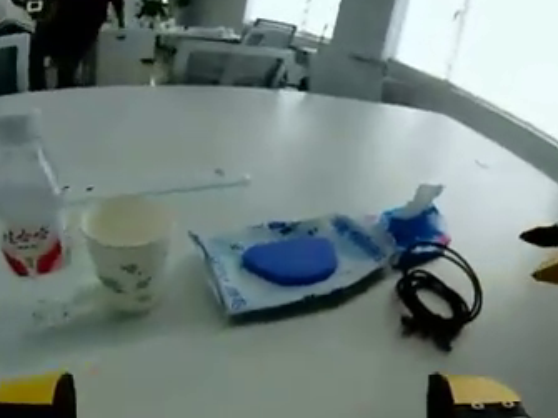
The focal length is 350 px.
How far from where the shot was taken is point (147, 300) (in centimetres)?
28.3

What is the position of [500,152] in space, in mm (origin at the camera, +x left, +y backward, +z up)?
(-720, -977, 184)

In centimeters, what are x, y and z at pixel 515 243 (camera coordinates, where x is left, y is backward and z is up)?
(-40.4, -50.4, -5.8)

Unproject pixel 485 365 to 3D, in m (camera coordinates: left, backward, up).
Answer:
(-0.210, -0.289, -0.157)

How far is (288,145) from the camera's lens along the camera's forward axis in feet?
2.131

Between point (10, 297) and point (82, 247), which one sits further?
point (82, 247)

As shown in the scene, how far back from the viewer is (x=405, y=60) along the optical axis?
2679mm

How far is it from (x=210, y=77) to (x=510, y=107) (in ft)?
6.458

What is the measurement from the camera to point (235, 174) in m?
0.524

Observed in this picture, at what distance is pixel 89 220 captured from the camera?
25.0 cm

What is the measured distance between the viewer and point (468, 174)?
2.382 ft

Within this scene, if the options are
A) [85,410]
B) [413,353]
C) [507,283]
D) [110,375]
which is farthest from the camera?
[507,283]

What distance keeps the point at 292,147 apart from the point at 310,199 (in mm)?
180

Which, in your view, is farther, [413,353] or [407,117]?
[407,117]

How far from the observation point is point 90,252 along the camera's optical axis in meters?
0.247

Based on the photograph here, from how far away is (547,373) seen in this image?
0.919ft

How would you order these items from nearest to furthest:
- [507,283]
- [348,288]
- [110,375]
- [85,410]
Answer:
[85,410] < [110,375] < [348,288] < [507,283]

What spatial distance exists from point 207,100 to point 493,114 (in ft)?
6.667

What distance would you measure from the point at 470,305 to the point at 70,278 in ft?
1.423

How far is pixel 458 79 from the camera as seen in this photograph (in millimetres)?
2253

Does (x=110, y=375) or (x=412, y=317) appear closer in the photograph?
(x=110, y=375)

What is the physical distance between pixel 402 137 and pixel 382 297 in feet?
1.922

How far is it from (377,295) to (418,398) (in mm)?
125
